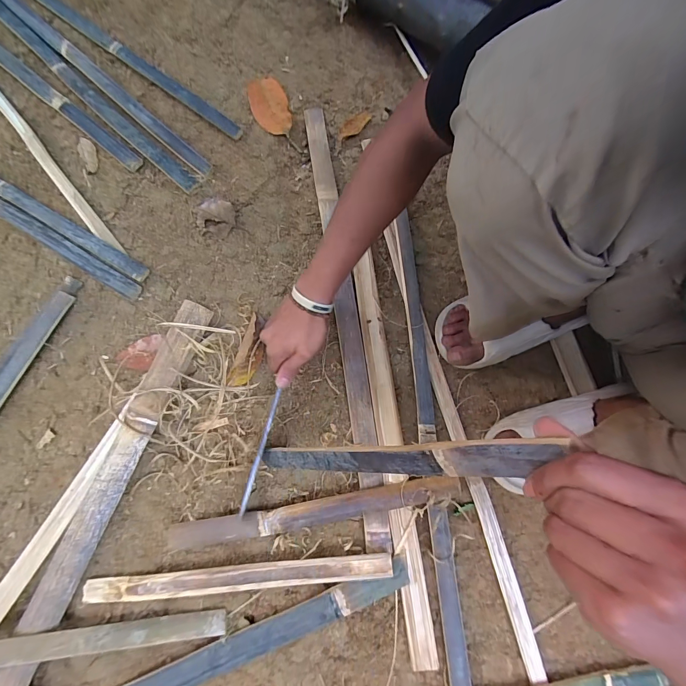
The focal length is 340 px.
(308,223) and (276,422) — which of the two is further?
(308,223)

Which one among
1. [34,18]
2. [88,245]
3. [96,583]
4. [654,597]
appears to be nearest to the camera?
[654,597]

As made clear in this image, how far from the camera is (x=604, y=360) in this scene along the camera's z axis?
525 mm

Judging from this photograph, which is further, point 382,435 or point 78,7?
point 78,7

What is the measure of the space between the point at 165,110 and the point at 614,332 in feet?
2.704

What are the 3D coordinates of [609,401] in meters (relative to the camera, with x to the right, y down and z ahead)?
(0.366, 0.080, 0.466)

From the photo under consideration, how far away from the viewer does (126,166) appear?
0.618m

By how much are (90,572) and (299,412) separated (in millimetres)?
344

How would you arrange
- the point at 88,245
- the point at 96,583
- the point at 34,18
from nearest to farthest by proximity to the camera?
1. the point at 96,583
2. the point at 88,245
3. the point at 34,18

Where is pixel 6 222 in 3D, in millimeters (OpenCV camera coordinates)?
(-585, -208, 588)

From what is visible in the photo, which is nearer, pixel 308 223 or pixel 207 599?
pixel 207 599

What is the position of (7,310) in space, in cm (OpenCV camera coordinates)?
(-54.4, -5.2, 54.9)

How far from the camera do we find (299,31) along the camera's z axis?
647mm

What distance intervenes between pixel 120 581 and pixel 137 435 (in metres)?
0.185

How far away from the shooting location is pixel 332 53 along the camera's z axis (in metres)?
0.634

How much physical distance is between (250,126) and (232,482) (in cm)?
61.0

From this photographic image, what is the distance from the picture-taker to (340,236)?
0.399 metres

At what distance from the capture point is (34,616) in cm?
42.7

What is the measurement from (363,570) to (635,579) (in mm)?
361

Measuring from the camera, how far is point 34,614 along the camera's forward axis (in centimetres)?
42.8

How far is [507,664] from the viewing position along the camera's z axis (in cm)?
44.3

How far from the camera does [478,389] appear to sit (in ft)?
1.735
